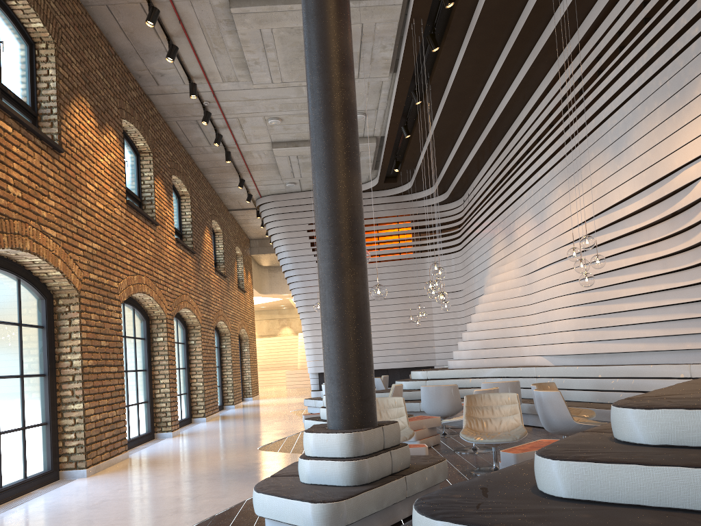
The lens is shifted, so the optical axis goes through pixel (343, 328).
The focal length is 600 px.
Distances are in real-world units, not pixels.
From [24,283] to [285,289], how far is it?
23502mm

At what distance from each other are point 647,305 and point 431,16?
199 inches

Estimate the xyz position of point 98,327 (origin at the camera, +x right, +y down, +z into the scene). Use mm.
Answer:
(-3223, -17, 7932)

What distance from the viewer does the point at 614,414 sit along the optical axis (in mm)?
2894

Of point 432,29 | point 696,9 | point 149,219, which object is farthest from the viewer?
point 149,219

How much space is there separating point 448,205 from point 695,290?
1063cm

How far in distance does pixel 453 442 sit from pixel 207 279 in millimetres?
8943

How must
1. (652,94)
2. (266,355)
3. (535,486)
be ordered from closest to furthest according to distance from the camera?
(535,486) → (652,94) → (266,355)

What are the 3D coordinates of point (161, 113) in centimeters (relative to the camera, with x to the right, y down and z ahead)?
(-348, -411, 1156)

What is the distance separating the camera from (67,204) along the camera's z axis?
23.5 feet

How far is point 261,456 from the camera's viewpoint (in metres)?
8.04

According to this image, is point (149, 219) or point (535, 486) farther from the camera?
point (149, 219)

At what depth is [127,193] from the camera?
10.2 meters

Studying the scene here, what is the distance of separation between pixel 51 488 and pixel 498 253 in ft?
30.4

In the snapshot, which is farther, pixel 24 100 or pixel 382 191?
pixel 382 191

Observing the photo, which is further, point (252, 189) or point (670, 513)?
point (252, 189)

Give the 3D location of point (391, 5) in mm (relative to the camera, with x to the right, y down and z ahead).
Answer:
(663, -4416, 8269)

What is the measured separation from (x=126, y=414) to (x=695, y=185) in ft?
27.7

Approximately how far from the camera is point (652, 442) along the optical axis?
2.69 metres

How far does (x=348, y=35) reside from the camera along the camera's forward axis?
4.56m

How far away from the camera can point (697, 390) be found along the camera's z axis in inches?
133

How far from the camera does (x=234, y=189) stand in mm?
16781

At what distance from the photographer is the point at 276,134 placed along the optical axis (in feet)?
42.6
